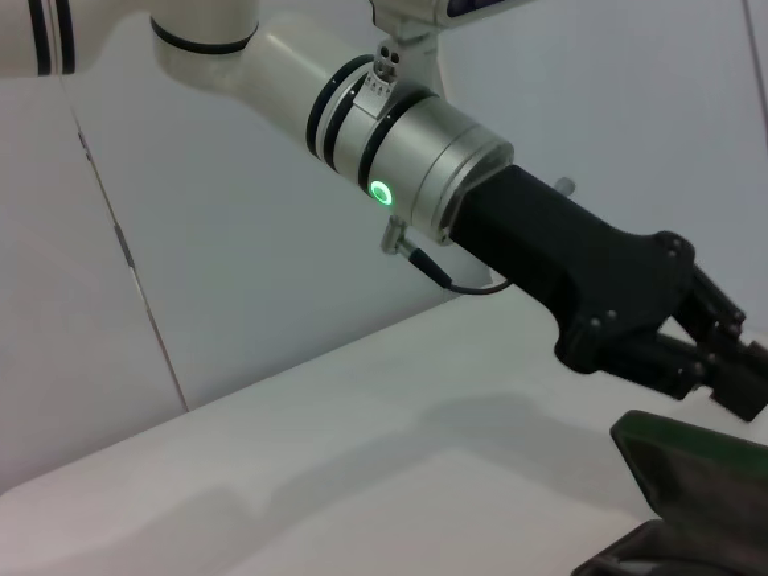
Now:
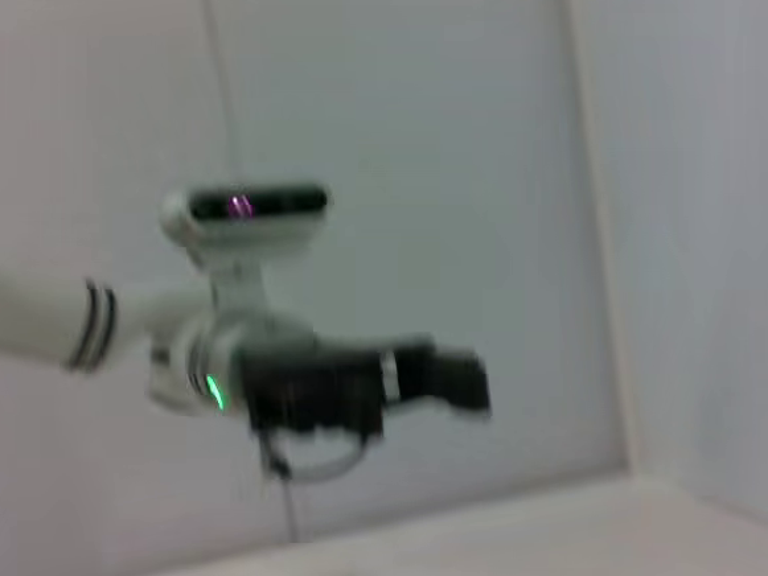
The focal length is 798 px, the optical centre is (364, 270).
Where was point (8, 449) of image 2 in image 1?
out of view
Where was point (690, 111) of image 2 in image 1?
out of view
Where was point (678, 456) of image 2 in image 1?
hidden
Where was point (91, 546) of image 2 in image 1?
out of view
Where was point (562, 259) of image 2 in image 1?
hidden
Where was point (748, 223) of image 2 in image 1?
[565, 20]
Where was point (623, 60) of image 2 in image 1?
out of view
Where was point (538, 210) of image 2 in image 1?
[374, 46]
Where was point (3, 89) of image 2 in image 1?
out of view
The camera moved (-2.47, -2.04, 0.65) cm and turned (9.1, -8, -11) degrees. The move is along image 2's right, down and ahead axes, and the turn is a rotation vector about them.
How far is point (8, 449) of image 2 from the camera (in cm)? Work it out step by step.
In image 1: out of view, so can't triangulate
Estimated depth: about 74.8 cm
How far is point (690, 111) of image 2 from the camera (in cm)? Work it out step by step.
In image 1: out of view, so can't triangulate
Estimated depth: about 71.3 cm
